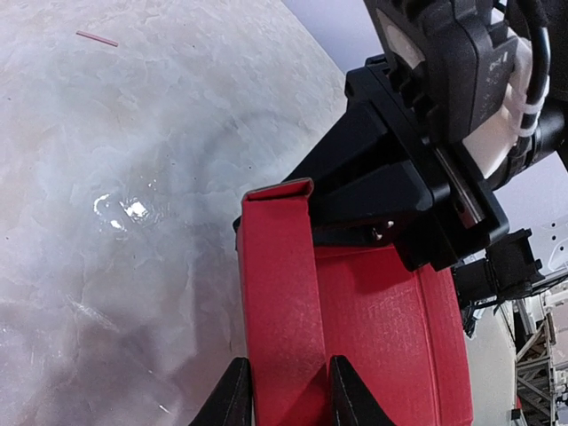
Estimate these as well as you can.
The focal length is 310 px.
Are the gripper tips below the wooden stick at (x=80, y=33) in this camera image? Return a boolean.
True.
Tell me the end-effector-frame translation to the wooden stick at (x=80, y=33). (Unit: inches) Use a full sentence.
Using the gripper's own axes, the move from the fingertips to the wooden stick at (x=80, y=33) is 5.9 inches left, 5.2 inches up and 5.9 inches forward.
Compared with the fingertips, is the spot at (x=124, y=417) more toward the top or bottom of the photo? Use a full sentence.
The spot at (x=124, y=417) is nearer the bottom of the photo than the fingertips.
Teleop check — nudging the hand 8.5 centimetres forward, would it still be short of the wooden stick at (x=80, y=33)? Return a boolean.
true
